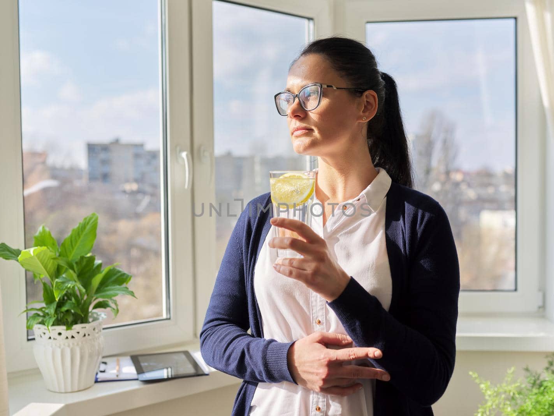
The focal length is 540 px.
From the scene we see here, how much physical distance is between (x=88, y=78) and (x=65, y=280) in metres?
0.81

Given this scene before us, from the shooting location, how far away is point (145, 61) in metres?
2.17

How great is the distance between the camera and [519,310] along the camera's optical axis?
2575mm

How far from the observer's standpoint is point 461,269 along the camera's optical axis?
2600 mm

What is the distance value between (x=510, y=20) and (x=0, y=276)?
8.07 ft

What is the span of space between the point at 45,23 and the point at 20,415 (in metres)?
1.31

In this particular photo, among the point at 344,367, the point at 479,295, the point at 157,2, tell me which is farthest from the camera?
the point at 479,295

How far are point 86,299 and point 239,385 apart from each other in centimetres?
70

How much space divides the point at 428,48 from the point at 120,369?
6.53 ft

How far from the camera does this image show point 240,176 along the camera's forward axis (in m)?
2.39

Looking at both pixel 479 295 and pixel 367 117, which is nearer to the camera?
pixel 367 117

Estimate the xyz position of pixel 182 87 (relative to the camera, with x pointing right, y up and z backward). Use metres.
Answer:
(-0.39, 0.49, -2.20)

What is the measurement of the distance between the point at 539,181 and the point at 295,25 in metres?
1.38

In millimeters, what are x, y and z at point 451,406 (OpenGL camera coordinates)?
(753, -855, -2308)

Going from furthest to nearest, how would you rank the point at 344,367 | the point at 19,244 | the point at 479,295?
the point at 479,295
the point at 19,244
the point at 344,367

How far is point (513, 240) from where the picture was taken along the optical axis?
2.60m

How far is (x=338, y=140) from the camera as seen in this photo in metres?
1.23

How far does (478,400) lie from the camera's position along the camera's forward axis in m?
2.31

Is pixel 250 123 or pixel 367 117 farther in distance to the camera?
pixel 250 123

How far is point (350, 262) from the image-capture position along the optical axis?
1.20 meters

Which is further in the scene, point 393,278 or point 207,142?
point 207,142

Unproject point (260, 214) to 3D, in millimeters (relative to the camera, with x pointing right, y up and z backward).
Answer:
(-41, -16, -1340)

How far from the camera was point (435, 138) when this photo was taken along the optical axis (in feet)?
8.50
